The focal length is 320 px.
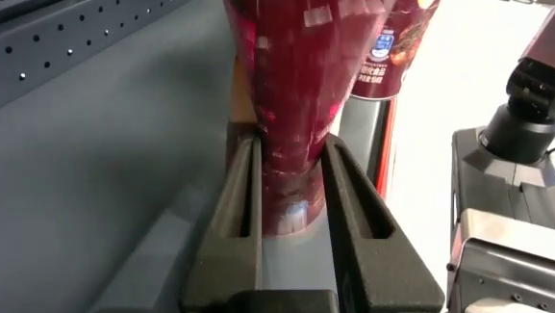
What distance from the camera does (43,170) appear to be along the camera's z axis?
219 millimetres

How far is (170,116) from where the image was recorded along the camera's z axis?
27.2 cm

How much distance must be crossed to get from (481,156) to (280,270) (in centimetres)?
46.2

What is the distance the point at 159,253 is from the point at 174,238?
0.013 m

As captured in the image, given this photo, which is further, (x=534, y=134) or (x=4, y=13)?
(x=534, y=134)

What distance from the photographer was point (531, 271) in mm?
374

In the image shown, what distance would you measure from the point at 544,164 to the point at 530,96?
114 mm

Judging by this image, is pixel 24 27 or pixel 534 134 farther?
pixel 534 134

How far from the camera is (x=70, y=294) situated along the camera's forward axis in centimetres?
16.6

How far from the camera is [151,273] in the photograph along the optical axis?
0.179 m

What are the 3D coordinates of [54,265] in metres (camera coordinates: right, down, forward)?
(-0.129, 0.063, 0.175)

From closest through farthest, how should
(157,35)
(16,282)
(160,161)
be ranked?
(16,282), (160,161), (157,35)

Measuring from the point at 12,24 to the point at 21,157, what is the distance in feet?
0.373

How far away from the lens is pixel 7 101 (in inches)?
9.87

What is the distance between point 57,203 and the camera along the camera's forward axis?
0.665 ft

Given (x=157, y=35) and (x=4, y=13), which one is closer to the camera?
(x=4, y=13)

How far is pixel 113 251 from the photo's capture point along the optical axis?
7.28 inches

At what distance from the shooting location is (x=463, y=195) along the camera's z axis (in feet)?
1.525

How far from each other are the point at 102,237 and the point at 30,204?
5.9 centimetres

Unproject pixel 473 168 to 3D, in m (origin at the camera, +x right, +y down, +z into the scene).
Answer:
(0.310, 0.018, 0.500)

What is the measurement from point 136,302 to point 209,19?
35.8 cm

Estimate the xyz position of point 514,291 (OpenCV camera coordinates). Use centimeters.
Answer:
(27.5, 15.6, 36.9)

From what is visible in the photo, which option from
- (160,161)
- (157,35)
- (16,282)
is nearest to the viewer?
(16,282)
